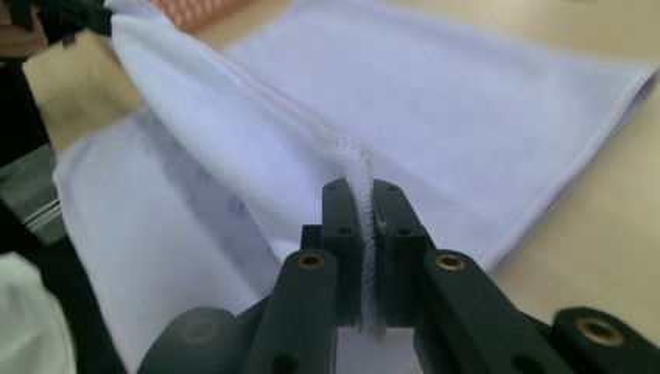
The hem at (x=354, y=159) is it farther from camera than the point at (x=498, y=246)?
no
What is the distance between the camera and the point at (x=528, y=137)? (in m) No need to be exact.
about 0.24 m
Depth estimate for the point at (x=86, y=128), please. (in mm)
about 353 mm
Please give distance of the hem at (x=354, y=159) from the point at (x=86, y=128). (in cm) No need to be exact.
about 36 cm
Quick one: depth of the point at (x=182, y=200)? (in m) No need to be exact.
about 0.26 m
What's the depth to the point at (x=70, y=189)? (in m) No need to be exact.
about 0.30 m
